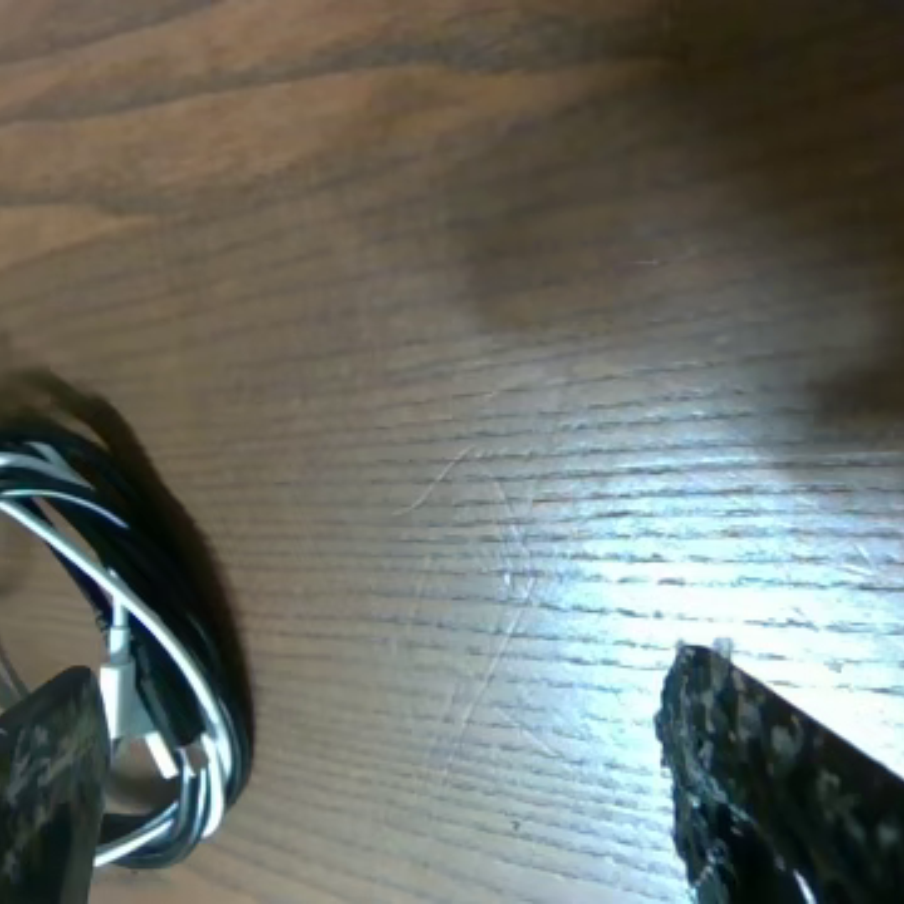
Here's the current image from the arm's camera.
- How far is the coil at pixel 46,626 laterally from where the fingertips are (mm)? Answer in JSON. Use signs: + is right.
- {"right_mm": -92}
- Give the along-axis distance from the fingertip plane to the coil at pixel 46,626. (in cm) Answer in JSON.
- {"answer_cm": 11.9}
